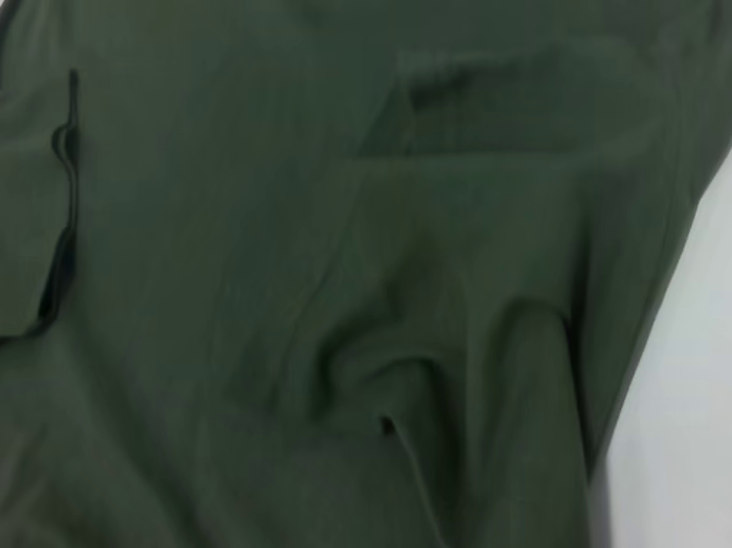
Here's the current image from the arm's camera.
Operator: Which is nearer to us in this shot, point <210, 341> or point <401, 528>?
Robot: point <401, 528>
Operator: Give the depth of point <97, 473> relative to the camera. Give it in centimeters.
Robot: 38.1cm
Operator: What's the depth to point <594, 364> (centimeters)?
Robot: 27.4cm
Operator: Measure the straight-line distance from point <401, 528> to point <78, 514>. Give it in centimeters.
Robot: 16.0cm
Operator: What's the z-distance of point <78, 514> from the camera (centimeters)?
Robot: 37.6cm
Operator: I want to know how far point <367, 210> is from the camera. Give it in centimeters.
Robot: 35.1cm
Operator: dist point <594, 364> to point <210, 341> (centimeters)?
Robot: 17.0cm
Operator: Roughly how far is point <367, 210> from point <347, 0> in the actual scene (centimeters)?
Robot: 11.6cm
